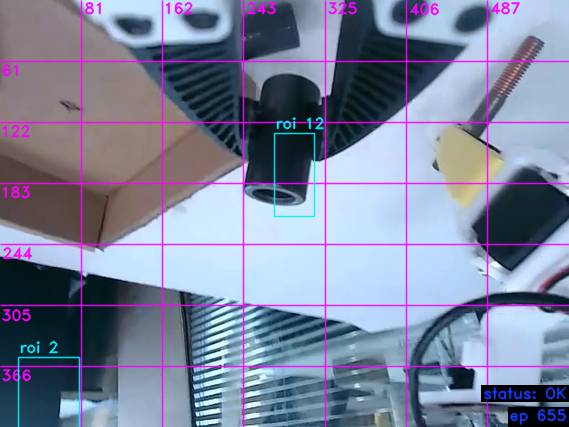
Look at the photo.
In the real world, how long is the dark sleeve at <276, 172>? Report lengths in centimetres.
3.9
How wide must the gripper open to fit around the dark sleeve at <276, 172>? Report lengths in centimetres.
2.1
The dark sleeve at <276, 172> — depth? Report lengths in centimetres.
11.0
